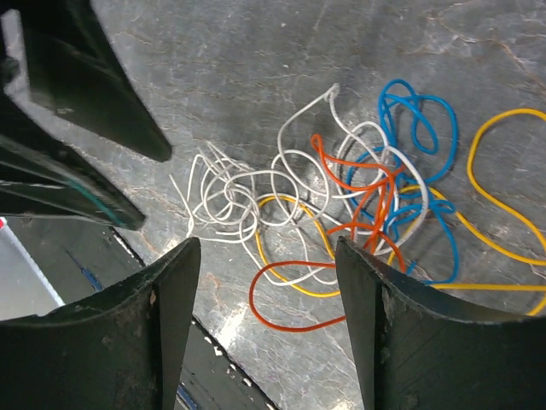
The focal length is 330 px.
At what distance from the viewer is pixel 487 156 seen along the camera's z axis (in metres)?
0.161

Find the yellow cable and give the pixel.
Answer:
(510, 210)

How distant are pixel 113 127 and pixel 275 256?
12.5cm

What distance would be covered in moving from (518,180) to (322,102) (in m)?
0.109

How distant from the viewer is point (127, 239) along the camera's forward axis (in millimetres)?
300

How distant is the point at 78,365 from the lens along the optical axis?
0.056 meters

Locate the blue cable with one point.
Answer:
(421, 119)

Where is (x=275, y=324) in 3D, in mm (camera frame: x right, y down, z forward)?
(3, 81, 229)

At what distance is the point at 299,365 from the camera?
0.729 ft

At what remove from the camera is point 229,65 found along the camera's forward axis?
0.762 feet

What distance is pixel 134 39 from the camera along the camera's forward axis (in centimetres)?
27.7

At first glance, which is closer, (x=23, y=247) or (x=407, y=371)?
(x=407, y=371)

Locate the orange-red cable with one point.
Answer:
(363, 201)

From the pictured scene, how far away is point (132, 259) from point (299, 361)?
0.171 m

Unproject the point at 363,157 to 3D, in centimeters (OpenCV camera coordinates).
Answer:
(5.2, -2.7, 18.7)

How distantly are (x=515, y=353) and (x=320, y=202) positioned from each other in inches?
6.35

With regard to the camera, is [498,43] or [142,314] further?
[498,43]

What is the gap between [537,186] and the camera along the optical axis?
0.501 feet

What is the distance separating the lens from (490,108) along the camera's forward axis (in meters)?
0.159

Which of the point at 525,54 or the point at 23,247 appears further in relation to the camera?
the point at 23,247
